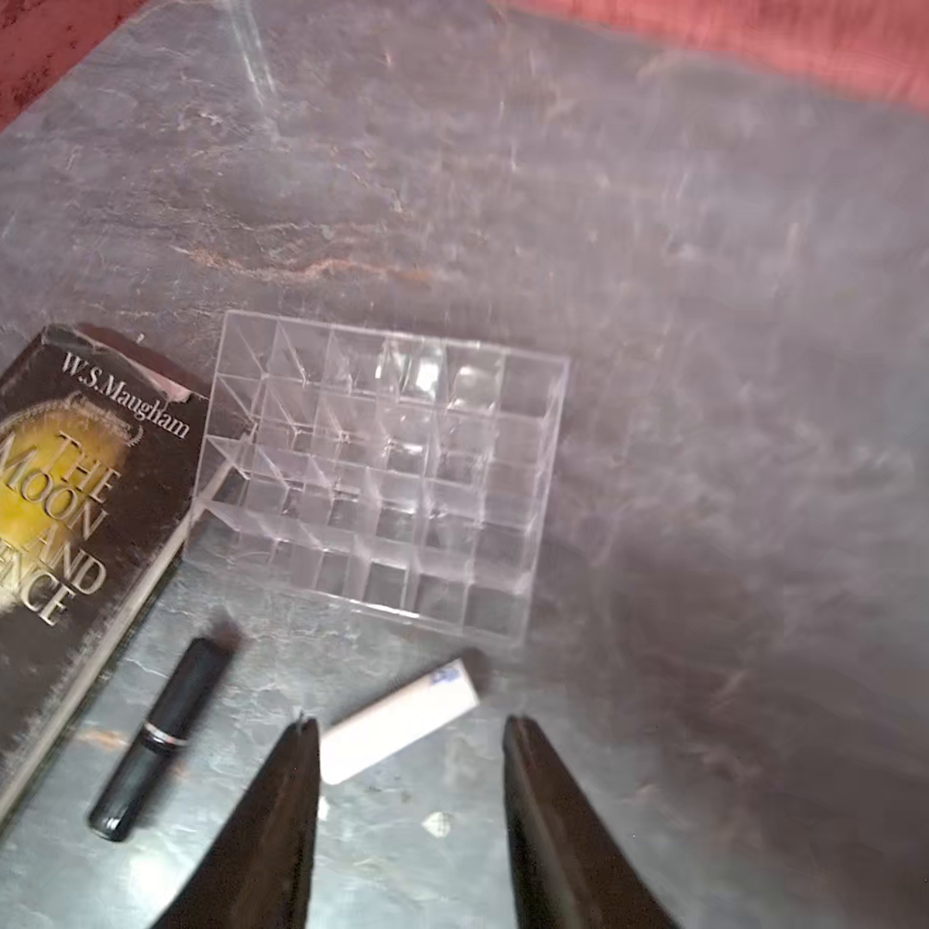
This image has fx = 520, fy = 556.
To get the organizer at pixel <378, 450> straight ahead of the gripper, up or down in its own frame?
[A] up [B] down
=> B
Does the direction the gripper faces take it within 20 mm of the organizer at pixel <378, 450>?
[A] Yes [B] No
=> B
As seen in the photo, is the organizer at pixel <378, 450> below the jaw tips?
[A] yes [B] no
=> B
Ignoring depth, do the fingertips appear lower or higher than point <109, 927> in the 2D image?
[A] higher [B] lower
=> A
